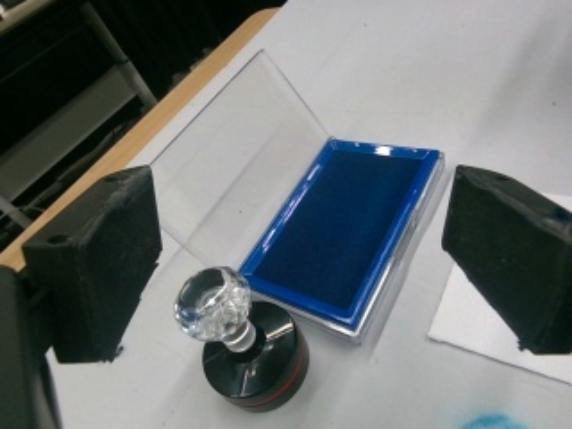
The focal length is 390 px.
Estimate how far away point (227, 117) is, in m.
0.259
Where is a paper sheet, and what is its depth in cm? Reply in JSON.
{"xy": [467, 326], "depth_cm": 18.9}
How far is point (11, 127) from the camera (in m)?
1.424
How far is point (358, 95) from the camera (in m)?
0.352
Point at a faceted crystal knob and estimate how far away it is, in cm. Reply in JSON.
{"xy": [211, 304], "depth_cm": 16.0}
